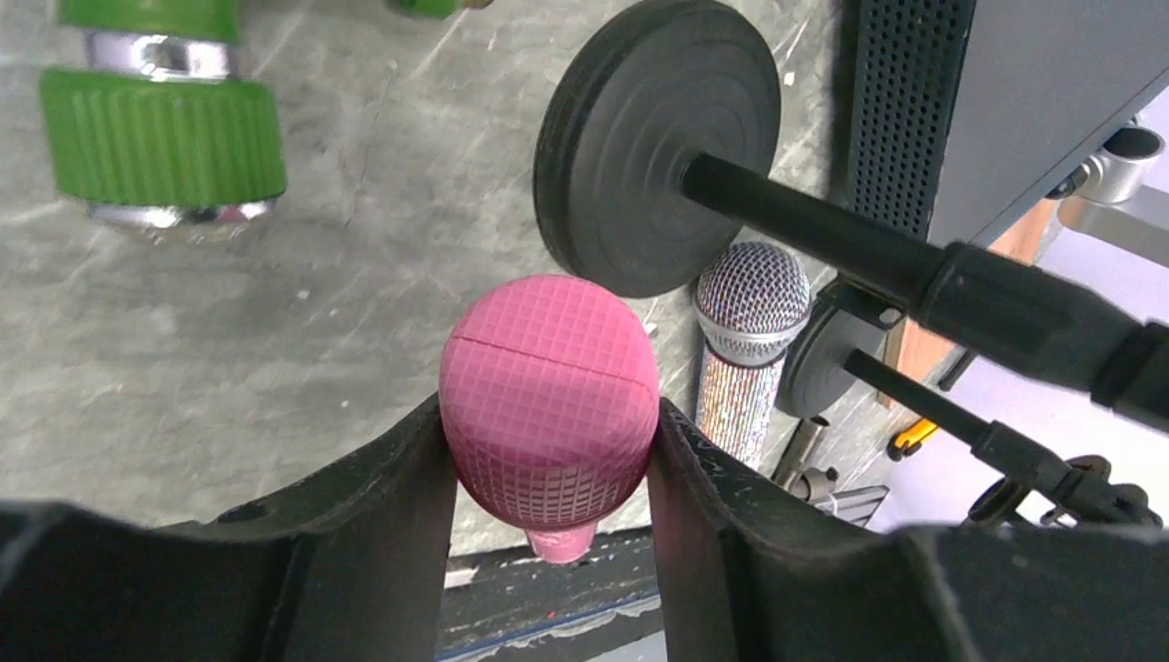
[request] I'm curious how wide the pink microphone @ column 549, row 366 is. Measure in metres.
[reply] About 0.043 metres across.
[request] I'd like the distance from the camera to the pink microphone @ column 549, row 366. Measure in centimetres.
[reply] 10.3 centimetres, roughly.
